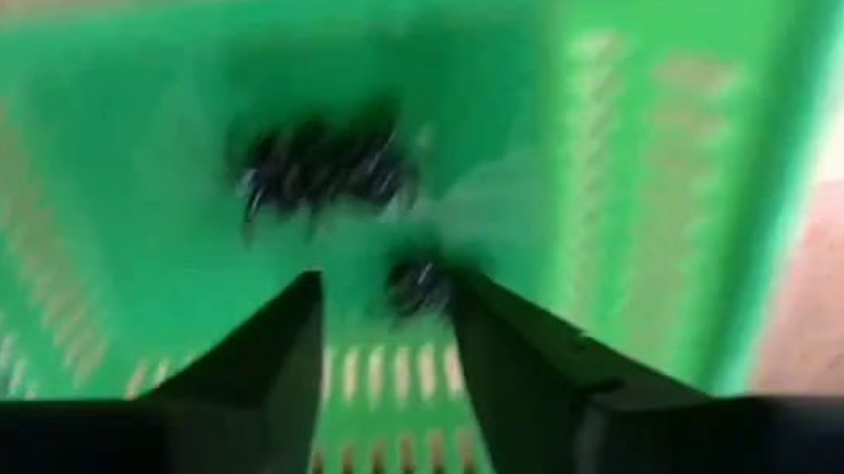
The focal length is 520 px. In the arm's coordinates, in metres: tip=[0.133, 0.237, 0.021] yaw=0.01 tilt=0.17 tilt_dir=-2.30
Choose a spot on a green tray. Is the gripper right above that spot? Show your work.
Green tray: pixel (18, 107)
Spot straight below the gripper: (399, 229)
Error right in the picture ≈ -0.092 m
Error up in the picture ≈ 0.031 m
Picture right, in the arm's axes = (cos(yaw), sin(yaw)) = (cos(0.01), sin(0.01)) = (1.000, 0.010)
Picture up, in the arm's axes = (-sin(yaw), cos(yaw)) = (-0.010, 1.000)
Move = error right × picture right + error up × picture up = -0.092 × (1.000, 0.010) + 0.031 × (-0.010, 1.000) = (-0.092, 0.030) m
Target = tip + move = (0.133, 0.237) + (-0.092, 0.030) = (0.041, 0.267) m
Length of the move = √((-0.092)² + 0.030²) = 0.097 m
Lined up (within 0.02 m)? 0.097 ≥ 0.02, so no
